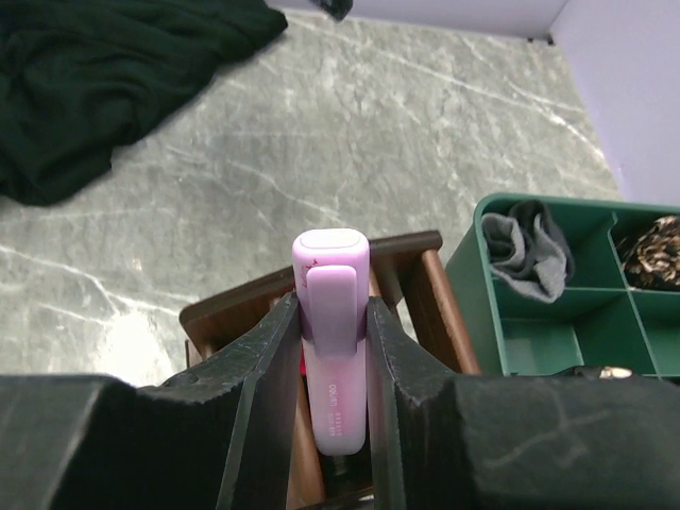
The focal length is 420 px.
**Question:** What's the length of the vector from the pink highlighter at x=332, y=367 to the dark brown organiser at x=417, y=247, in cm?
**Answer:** ~7.9 centimeters

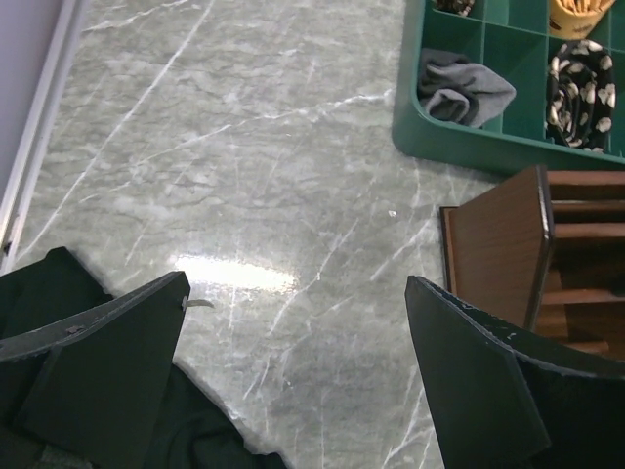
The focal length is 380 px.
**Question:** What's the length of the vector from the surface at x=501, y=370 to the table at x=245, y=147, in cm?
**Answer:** ~32.4 centimeters

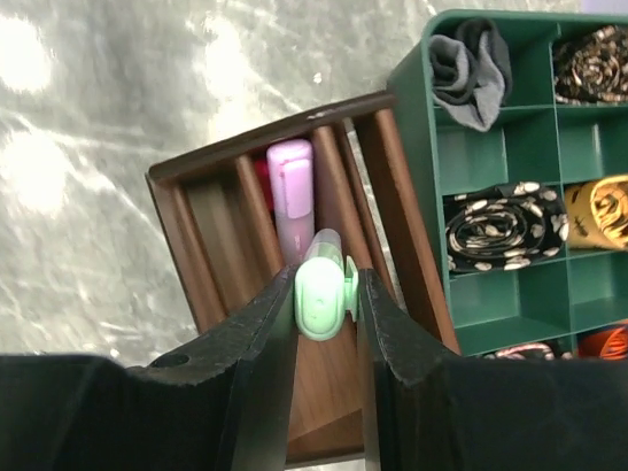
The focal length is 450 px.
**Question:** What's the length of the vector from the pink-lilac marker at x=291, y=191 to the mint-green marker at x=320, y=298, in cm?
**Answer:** ~11.3 centimeters

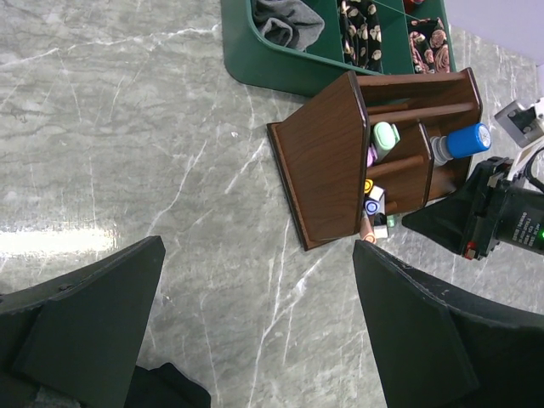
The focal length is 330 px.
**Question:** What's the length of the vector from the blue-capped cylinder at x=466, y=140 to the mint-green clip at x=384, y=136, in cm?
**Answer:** ~11.4 centimeters

